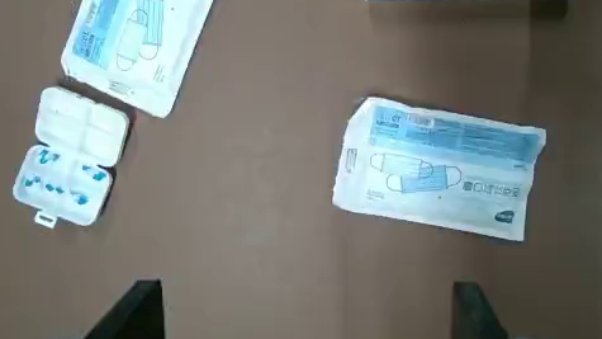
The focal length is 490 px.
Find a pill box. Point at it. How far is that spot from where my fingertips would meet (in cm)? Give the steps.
Where the fingertips would meet: at (310, 290), depth ≈ 15.6 cm
Pill box: at (62, 179), depth ≈ 61.9 cm
Ahead = object depth − fingertip depth = 61.9 − 15.6 = 46.3 cm
Right of the fingertips ≈ -33.9 cm
Down from the fingertips ≈ 1.2 cm
Straight-line distance = √(ahead² + right² + down²) = √(46.3² + (-33.9)² + 1.2²) = 57.4 cm
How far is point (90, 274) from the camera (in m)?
0.650
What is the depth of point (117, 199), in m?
0.635
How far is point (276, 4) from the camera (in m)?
0.598
